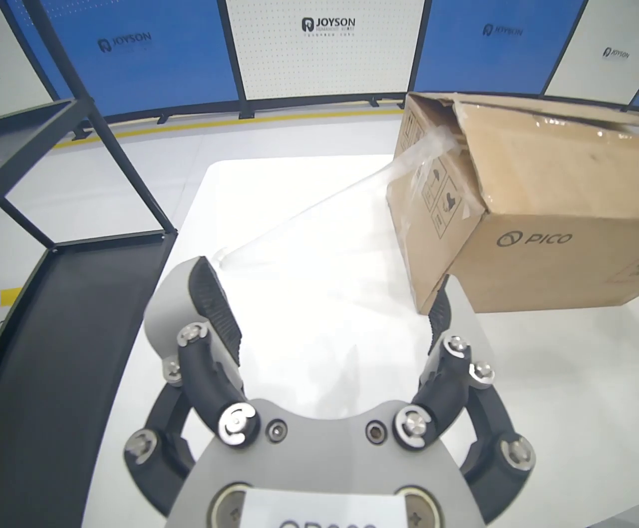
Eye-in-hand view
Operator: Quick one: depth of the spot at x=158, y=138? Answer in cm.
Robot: 186.5
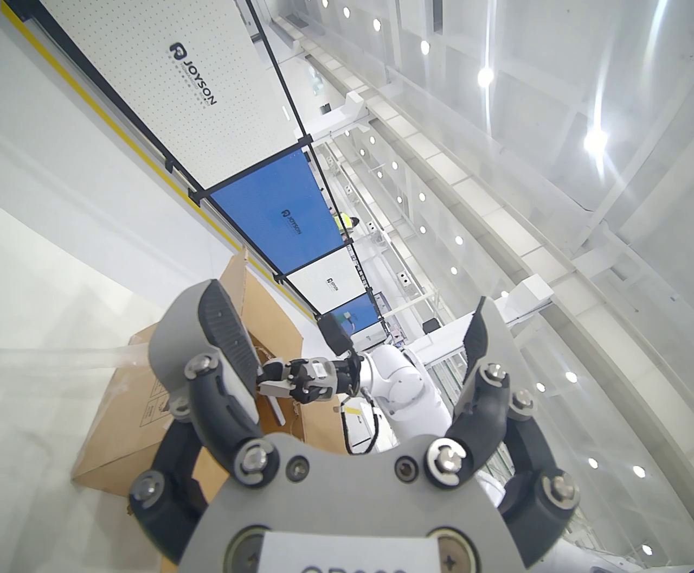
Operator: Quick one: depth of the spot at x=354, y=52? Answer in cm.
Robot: 1112.8
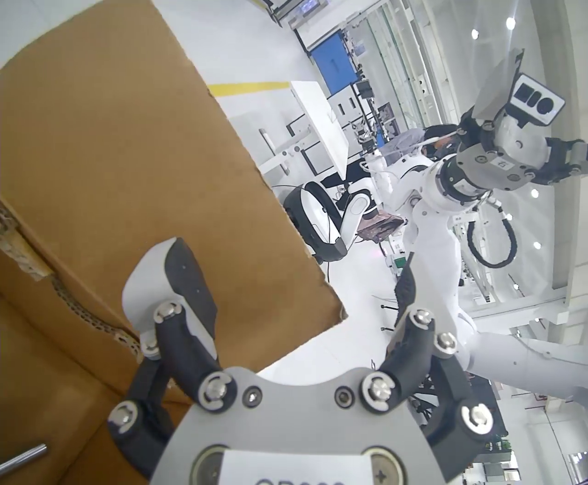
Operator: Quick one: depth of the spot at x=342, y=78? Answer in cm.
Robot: 591.9
